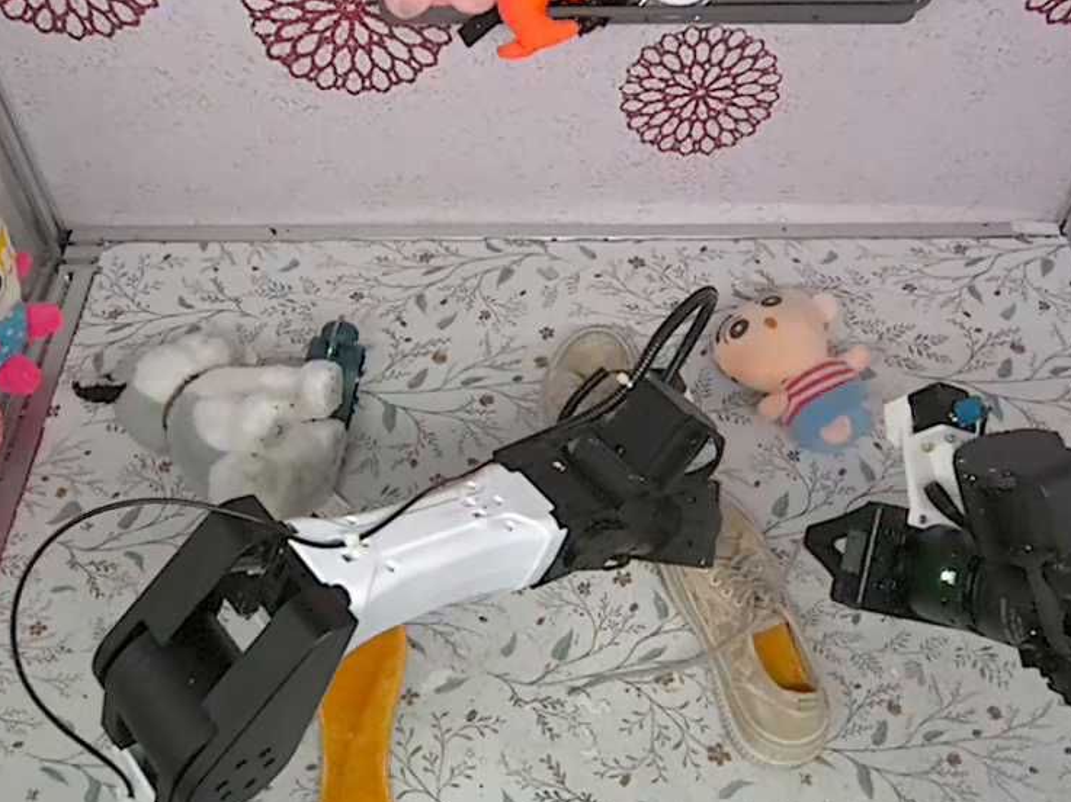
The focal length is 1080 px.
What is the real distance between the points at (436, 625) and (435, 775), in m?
0.125
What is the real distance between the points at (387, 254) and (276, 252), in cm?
12.7
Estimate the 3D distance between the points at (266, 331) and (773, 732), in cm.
64.3
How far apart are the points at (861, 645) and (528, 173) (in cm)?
61.0
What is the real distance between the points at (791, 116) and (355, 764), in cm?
78.7
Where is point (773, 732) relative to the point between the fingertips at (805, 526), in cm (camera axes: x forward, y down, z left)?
7.6, 17.2, 0.4
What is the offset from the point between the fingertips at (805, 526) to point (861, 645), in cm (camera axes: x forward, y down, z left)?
17.3, 13.3, -9.3
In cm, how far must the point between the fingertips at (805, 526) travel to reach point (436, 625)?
34.8
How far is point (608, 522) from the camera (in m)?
0.671
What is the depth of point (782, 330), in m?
1.043
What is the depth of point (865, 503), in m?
0.652
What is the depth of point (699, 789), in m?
0.853
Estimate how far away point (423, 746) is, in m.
0.874
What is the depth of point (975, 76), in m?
1.133
